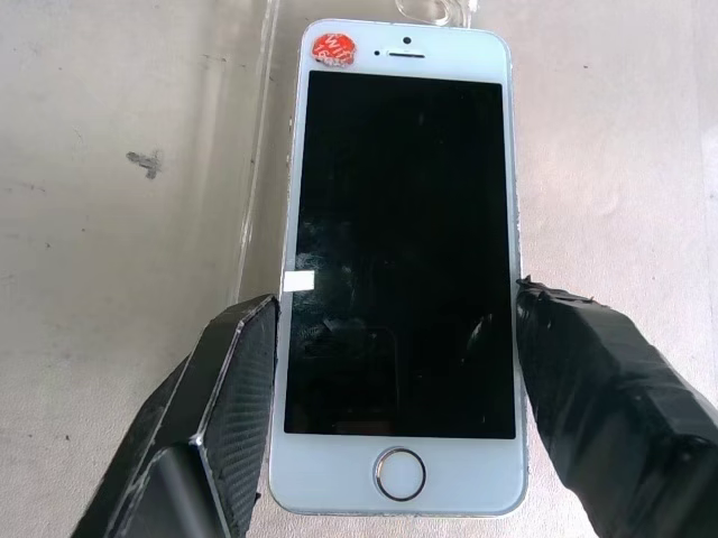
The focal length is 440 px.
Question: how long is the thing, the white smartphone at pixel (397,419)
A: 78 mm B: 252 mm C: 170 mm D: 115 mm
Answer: D

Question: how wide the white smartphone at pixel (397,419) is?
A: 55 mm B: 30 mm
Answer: A

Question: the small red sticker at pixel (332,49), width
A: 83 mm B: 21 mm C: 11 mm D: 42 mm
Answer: C

